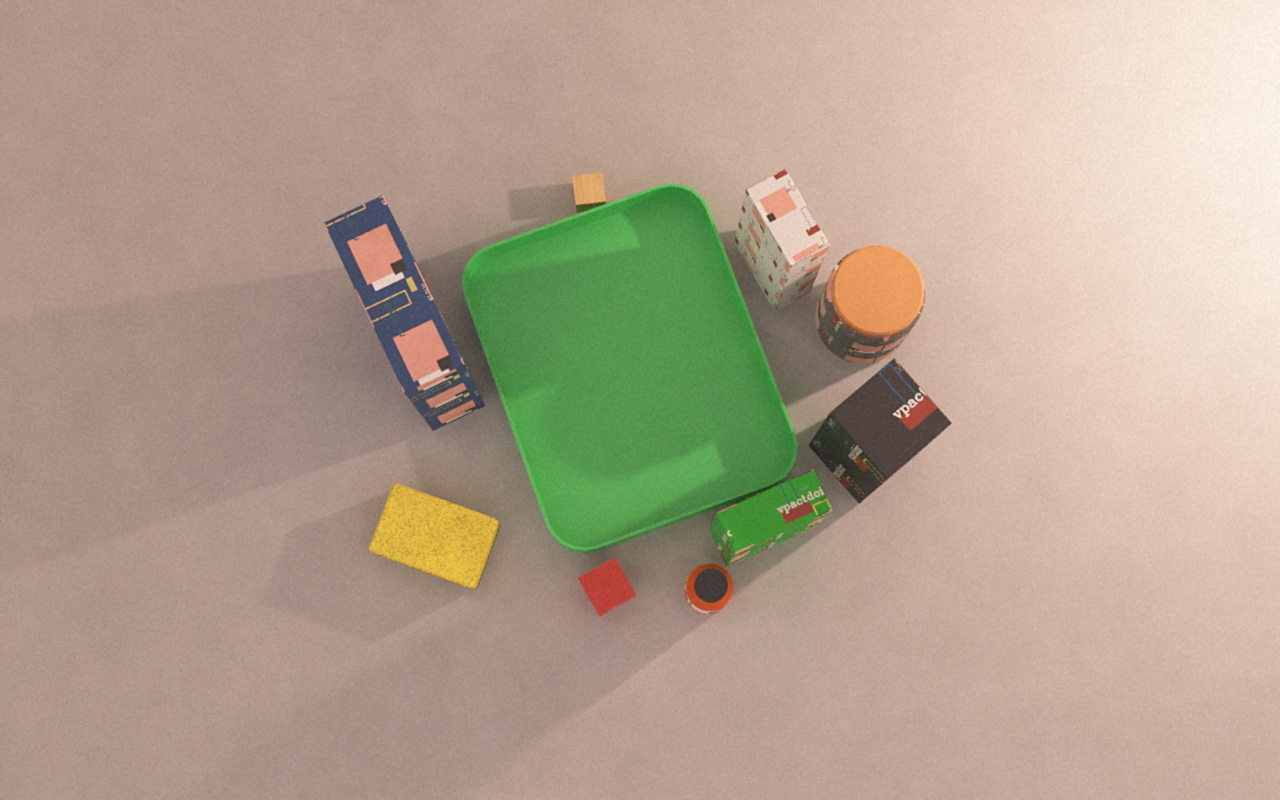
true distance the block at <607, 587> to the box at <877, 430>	1.0 ft
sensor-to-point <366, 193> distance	5.8 ft
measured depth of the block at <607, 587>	5.5 ft
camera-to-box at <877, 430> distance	5.1 ft
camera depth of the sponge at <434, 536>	5.5 ft
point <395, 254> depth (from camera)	5.1 ft
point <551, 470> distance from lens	5.7 ft
